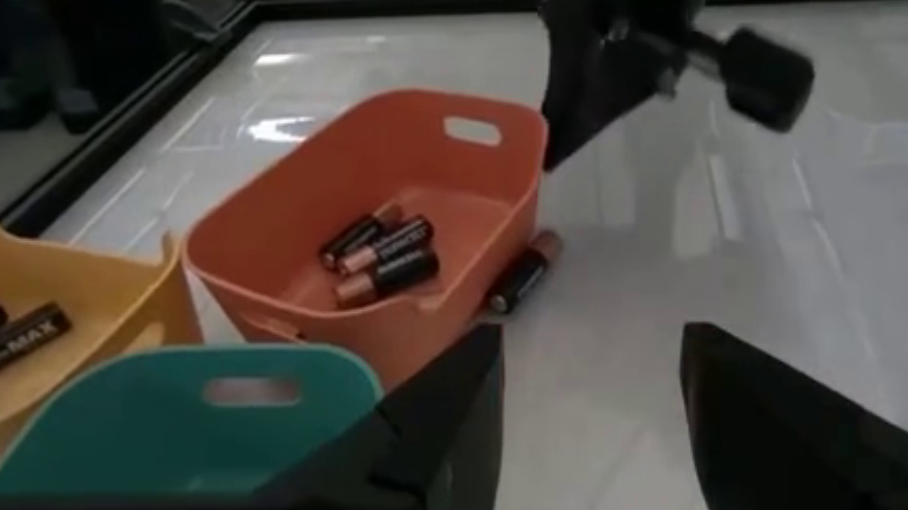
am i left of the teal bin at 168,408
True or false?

false

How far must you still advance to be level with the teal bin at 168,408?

90 millimetres

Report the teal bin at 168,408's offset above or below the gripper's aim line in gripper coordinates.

down: 71 millimetres

